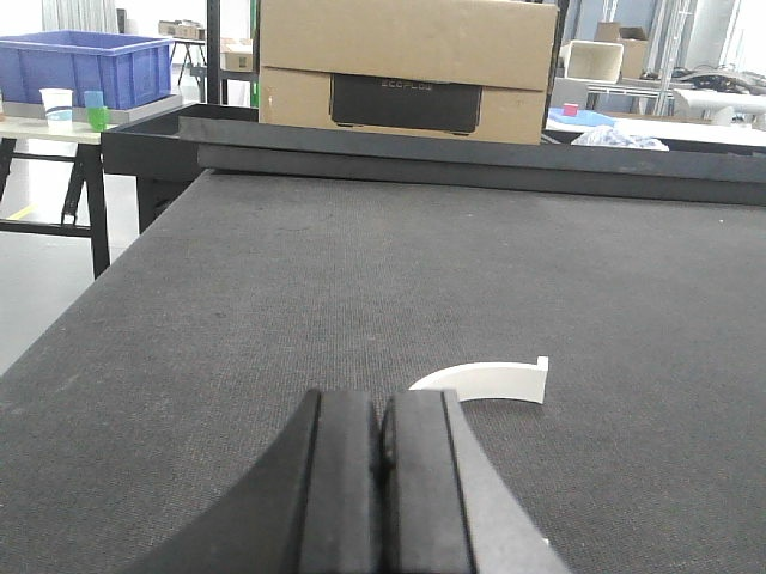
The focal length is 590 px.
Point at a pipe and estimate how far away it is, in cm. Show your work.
Location: (490, 380)
Edge pixels: (417, 380), (546, 380)
Apparent size = 546 − 417 = 129 px
True size ≈ 9.0 cm
Distance = focal length × true size ÷ apparent size = 590 × 9.0 ÷ 129 = 41.2 cm
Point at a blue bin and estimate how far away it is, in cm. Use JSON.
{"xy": [84, 66], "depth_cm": 138.3}
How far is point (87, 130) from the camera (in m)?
1.309
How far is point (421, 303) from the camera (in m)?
0.547
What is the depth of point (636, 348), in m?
0.496
